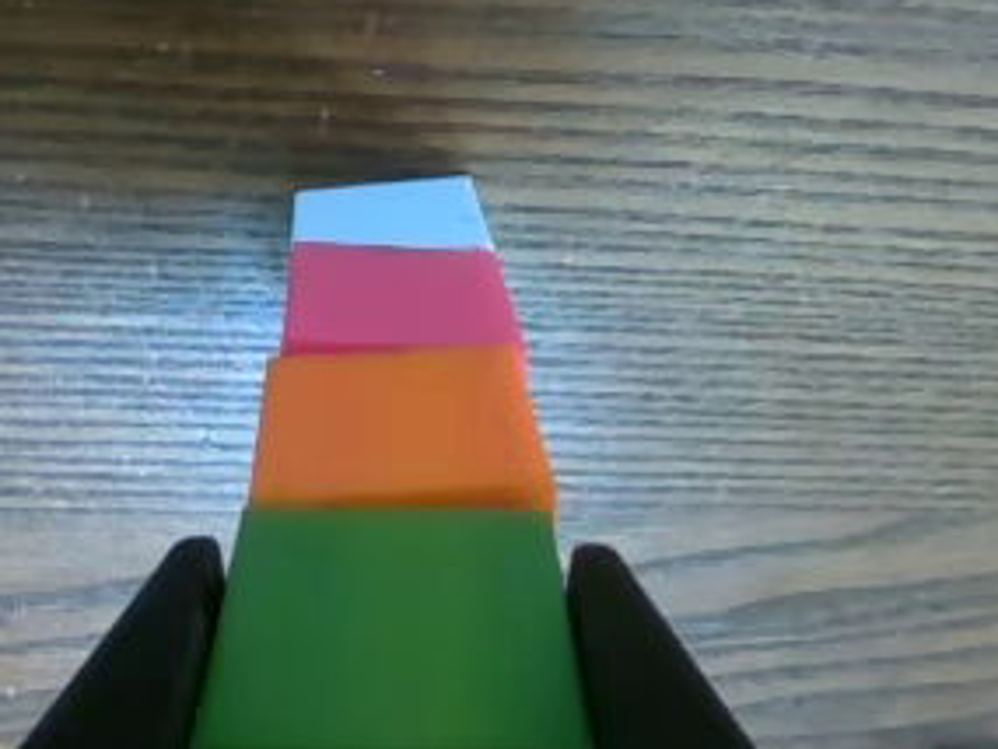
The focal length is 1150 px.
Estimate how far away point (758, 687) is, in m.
0.208
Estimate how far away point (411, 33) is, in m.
0.159
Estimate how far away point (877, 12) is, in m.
0.162
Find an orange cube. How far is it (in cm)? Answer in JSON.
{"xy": [397, 432], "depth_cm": 10.5}
